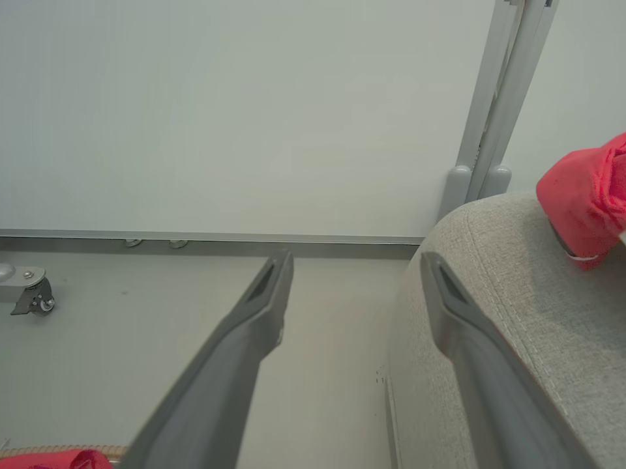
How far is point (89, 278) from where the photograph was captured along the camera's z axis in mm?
711

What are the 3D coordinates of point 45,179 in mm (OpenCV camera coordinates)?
(-495, -101, 631)

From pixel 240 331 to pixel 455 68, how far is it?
50.9 centimetres

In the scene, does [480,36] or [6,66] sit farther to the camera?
[6,66]

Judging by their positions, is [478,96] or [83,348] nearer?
[478,96]

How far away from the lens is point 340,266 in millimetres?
705

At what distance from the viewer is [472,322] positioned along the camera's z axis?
73mm

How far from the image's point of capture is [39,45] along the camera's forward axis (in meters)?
0.493

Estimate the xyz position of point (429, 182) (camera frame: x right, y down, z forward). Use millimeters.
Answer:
(209, -95, 558)

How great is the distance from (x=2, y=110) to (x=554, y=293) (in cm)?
79.3

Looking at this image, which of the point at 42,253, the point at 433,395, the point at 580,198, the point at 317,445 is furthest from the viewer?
the point at 42,253

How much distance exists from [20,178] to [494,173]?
0.867 m

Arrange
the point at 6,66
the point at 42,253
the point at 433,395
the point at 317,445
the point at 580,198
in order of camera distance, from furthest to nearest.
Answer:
the point at 42,253, the point at 6,66, the point at 317,445, the point at 433,395, the point at 580,198

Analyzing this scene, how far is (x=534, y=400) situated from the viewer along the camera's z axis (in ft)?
0.178

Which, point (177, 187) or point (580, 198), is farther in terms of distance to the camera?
point (177, 187)

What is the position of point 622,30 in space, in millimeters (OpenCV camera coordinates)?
(421, -282, 390)

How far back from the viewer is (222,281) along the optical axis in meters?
0.687

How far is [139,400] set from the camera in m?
0.494

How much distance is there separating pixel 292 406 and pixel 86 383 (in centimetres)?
33.9

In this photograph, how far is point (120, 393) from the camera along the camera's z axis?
50.5 cm

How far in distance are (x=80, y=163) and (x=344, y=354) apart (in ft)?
1.889

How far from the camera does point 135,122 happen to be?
549mm

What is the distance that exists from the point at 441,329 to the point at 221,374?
0.183 ft
